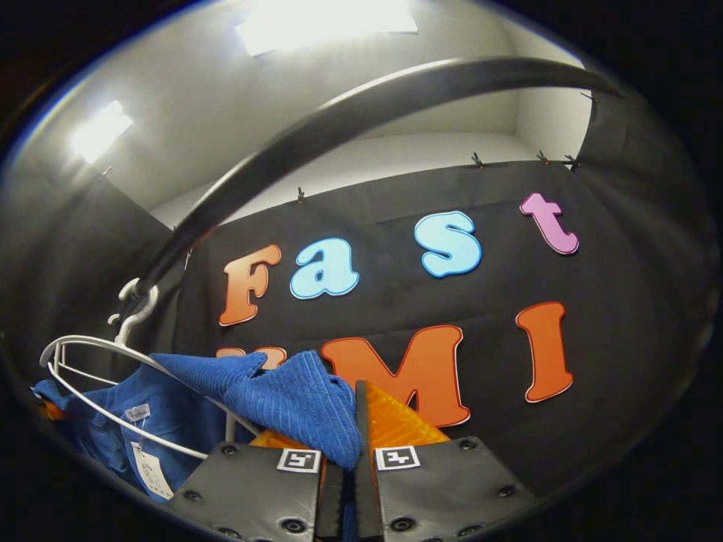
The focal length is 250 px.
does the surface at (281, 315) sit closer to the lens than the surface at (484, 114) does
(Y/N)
Y.
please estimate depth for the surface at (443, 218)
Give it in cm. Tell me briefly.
77.7 centimetres or so.
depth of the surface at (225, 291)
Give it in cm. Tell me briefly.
Somewhere near 88.7 centimetres.
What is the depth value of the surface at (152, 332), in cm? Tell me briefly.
It's roughly 73.2 centimetres from the lens.
